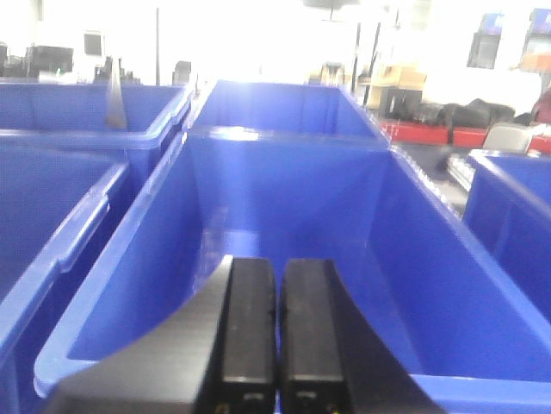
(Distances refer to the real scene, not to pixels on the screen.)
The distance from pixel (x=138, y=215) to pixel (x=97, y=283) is 10.8 centimetres.
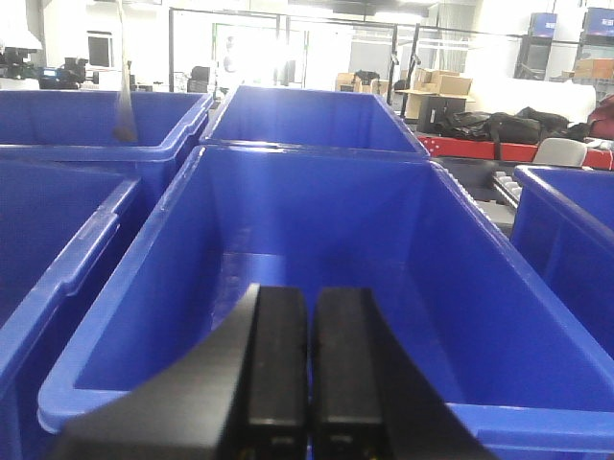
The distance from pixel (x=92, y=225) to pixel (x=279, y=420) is 40.7 centimetres.
